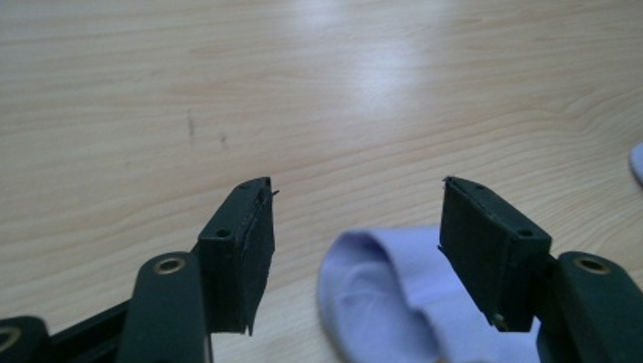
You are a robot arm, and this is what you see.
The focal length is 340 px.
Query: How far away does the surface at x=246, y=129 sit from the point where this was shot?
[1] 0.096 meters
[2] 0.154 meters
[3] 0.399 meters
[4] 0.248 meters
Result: 4
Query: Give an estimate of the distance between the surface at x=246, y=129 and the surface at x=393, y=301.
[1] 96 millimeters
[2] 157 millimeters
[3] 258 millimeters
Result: 2
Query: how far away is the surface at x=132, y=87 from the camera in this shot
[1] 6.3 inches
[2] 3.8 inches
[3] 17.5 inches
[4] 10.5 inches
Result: 4
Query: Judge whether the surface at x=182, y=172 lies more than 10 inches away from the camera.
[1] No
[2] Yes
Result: 1
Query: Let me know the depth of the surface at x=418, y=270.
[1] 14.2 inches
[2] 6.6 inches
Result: 2
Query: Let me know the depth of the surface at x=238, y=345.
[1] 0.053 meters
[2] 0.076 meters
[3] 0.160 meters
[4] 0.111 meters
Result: 3
